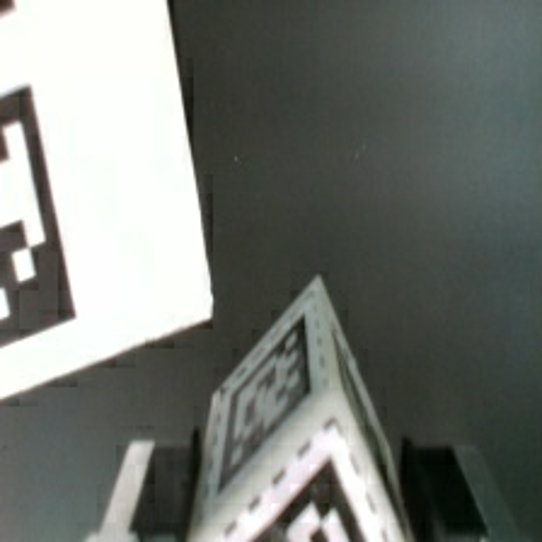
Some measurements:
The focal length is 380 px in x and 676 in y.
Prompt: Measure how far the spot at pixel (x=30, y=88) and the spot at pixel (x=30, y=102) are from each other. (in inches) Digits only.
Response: 0.1

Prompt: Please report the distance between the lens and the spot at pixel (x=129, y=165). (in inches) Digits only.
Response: 5.4

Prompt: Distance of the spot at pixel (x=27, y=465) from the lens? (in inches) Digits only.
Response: 6.0

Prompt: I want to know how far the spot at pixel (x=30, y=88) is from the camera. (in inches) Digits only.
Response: 5.2

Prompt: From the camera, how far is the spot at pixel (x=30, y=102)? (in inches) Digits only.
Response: 5.3

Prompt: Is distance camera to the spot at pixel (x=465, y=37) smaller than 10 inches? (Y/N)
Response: Y

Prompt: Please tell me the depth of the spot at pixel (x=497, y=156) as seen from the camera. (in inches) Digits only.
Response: 5.7

